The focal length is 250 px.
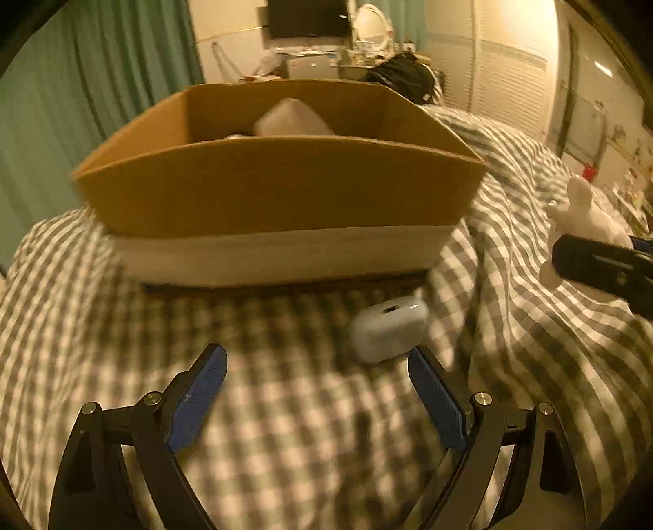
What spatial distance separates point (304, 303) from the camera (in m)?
0.160

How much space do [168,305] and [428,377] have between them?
169 mm

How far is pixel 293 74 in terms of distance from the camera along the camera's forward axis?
1.291 m

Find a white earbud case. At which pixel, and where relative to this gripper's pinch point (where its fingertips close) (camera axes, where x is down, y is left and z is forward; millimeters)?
(387, 327), offset (-9, -38, -1)

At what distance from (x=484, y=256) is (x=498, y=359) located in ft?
0.246

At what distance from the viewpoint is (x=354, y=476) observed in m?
0.098

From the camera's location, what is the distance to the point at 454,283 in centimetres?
15.4

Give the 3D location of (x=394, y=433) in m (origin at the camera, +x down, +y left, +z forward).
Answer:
(0.084, -0.042, 0.114)

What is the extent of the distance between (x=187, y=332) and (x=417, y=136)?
0.219 meters

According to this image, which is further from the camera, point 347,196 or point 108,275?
point 108,275

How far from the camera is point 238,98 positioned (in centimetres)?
19.8

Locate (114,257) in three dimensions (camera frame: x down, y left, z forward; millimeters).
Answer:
(-20, 195, 183)

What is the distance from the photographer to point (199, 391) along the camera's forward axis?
81 millimetres

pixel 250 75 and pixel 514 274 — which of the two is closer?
pixel 514 274

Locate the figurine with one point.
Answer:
(579, 224)

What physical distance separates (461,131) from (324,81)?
0.278 metres

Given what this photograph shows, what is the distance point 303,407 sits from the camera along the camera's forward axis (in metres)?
0.122

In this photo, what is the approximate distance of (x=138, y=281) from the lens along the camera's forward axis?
16.8 centimetres

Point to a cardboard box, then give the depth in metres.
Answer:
[281,183], 0.097 metres

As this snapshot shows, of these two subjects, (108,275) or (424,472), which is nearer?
(424,472)
